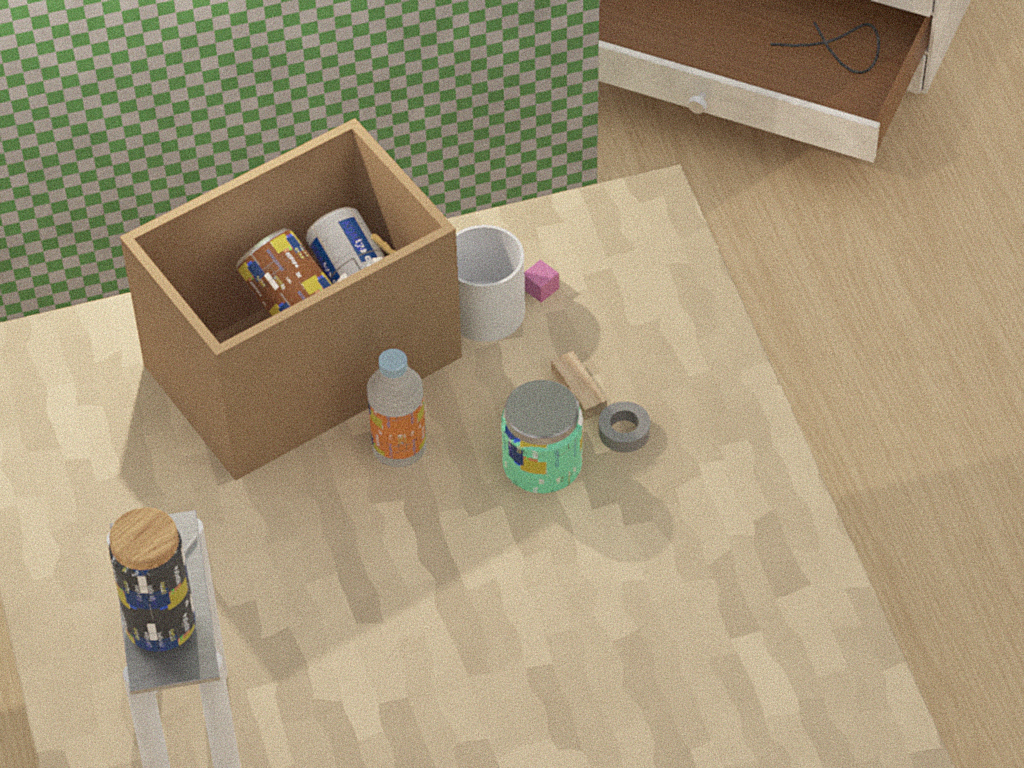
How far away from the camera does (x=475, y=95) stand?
3.806m

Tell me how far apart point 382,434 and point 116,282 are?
83.0 centimetres

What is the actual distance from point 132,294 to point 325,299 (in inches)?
9.92

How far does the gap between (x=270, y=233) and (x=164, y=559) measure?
70.3 cm

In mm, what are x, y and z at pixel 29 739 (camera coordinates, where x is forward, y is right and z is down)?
(3719, -615, 453)

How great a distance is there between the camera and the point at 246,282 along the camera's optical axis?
3.175 m

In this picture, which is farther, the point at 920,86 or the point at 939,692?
the point at 920,86

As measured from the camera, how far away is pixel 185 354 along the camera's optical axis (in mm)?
3130

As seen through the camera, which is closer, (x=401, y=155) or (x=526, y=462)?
(x=526, y=462)

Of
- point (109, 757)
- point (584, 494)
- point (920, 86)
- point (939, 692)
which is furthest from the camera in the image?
point (920, 86)

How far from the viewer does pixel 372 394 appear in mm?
3132

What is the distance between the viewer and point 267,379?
3110 millimetres

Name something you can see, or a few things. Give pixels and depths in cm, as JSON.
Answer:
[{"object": "bottle", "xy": [396, 411], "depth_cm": 313.0}]

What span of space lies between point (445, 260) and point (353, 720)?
0.512 meters

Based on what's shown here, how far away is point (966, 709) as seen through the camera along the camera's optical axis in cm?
372.5

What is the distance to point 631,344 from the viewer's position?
331.1cm

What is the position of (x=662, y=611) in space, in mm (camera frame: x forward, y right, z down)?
(3085, 159, 240)

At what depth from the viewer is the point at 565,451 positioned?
3130 mm
